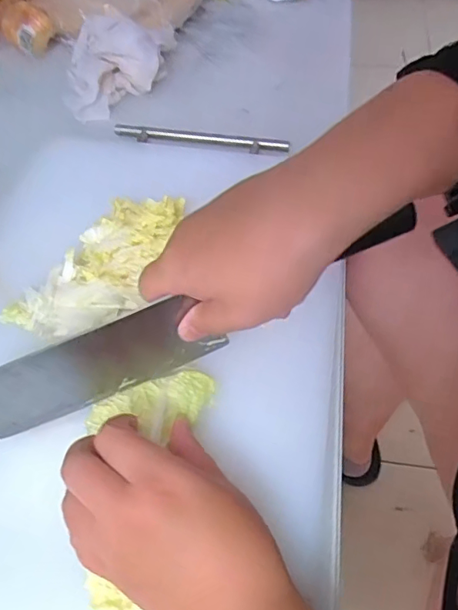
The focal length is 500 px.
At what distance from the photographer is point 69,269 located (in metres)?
0.407

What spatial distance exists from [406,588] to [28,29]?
0.894 metres

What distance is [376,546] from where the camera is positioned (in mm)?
699

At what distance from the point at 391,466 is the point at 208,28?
70.3 centimetres

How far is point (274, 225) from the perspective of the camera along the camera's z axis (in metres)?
0.238

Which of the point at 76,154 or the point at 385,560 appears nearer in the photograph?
the point at 76,154

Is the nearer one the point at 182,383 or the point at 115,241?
the point at 182,383

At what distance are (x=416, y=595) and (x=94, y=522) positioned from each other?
581mm

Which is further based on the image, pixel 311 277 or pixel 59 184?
pixel 59 184

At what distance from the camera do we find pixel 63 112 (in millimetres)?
605

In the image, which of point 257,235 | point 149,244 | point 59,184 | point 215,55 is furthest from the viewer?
point 215,55

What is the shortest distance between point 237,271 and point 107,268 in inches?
7.35

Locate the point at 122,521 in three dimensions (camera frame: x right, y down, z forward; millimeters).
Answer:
(-56, 115, 264)

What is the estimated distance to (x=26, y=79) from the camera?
0.652 m

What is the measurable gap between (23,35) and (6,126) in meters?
0.148

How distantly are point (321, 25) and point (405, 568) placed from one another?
0.797 meters

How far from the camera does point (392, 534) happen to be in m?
0.710

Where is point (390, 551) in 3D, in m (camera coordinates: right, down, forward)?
(0.227, 0.347, 0.698)

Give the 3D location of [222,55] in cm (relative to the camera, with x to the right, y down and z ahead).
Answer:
(-0.9, -33.7, 67.3)

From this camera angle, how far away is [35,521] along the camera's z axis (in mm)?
346

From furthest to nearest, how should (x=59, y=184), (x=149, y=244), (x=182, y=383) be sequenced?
(x=59, y=184) → (x=149, y=244) → (x=182, y=383)

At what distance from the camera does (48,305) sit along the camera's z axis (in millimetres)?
391

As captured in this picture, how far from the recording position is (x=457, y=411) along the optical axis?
42.0 cm
